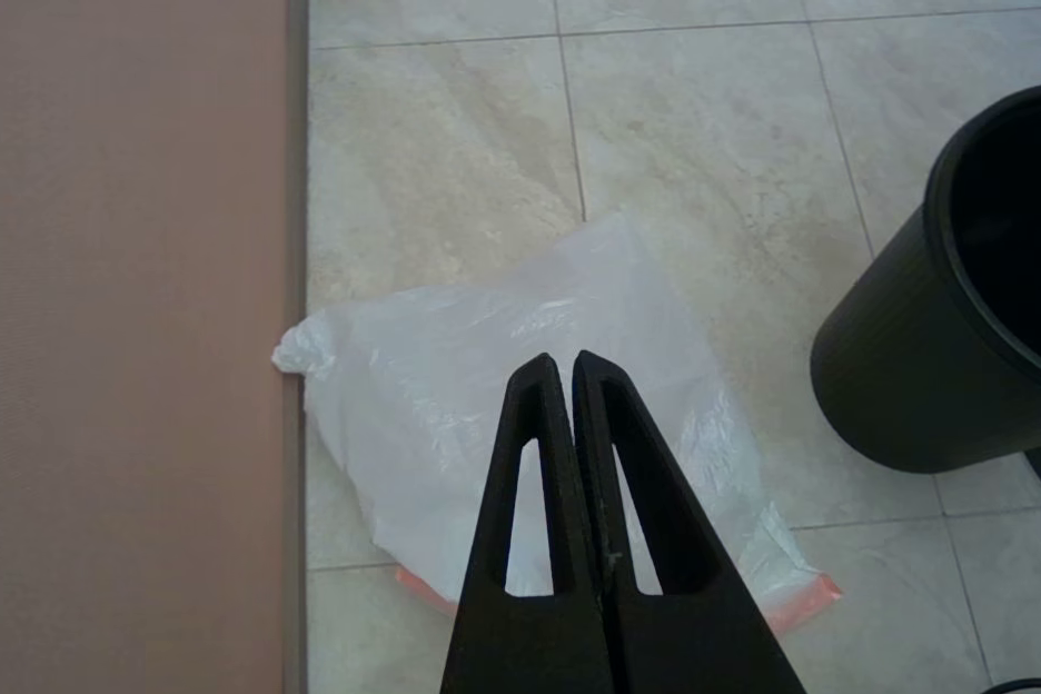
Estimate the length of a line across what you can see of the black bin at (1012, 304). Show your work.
Physical span: about 25.9 cm
Edge pixels: (1012, 96), (1012, 453)
Apparent span = 453 - 96 = 357 px
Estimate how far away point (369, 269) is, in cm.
77.3
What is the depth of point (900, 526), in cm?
68.9
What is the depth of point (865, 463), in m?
0.708
